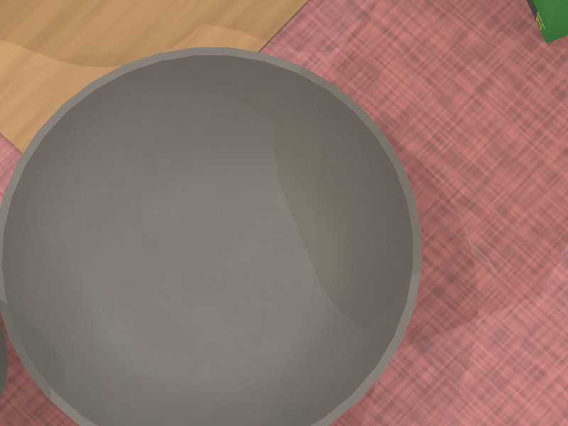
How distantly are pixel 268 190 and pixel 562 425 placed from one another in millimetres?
132

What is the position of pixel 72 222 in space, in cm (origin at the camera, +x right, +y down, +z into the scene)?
(-7.5, 0.3, 68.0)

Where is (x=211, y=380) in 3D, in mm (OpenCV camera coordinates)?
(-25, 58, 670)

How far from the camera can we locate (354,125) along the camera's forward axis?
0.667 metres

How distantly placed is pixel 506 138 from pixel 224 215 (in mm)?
106

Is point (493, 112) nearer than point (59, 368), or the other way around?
point (59, 368)

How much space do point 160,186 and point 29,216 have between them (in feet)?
0.164

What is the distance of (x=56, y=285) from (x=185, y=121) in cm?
7.5

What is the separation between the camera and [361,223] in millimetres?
674

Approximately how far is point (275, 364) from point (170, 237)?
0.195ft

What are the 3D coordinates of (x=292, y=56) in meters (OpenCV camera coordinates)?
(0.003, -0.057, 0.706)

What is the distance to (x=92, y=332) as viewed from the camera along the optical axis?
67.2cm

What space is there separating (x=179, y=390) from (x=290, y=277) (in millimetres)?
56

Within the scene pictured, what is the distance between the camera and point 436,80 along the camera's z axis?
70.2 cm

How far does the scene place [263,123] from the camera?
0.685m

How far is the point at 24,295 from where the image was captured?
2.166 feet

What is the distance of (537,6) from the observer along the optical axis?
694mm

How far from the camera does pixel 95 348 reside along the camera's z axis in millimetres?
669

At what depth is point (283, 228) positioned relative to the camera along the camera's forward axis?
68.3 cm
